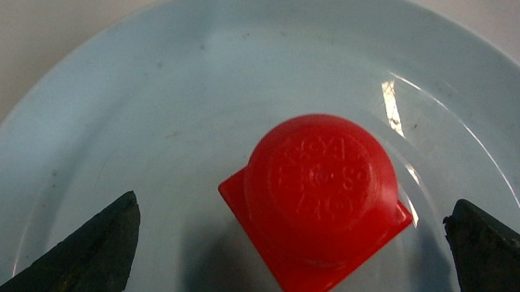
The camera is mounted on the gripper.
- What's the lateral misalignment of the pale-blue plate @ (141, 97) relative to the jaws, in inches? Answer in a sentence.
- For the fingers to line up with the pale-blue plate @ (141, 97), the hand should shift 2.0 inches left.
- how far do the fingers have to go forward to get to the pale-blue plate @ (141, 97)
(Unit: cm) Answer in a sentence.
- The along-axis distance from the fingertips to the pale-blue plate @ (141, 97) works out to 4.0 centimeters.
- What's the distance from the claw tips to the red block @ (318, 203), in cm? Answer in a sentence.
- The straight-line distance between the gripper tips and the red block @ (318, 203) is 2.9 centimeters.
